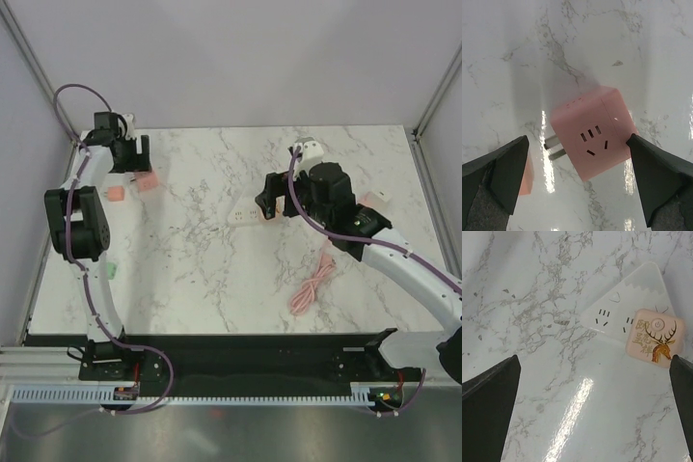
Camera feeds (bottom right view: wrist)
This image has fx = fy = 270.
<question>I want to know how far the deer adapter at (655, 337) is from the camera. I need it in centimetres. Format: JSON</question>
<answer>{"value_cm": 28.9}</answer>
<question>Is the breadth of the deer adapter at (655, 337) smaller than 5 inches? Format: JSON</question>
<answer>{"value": true}</answer>
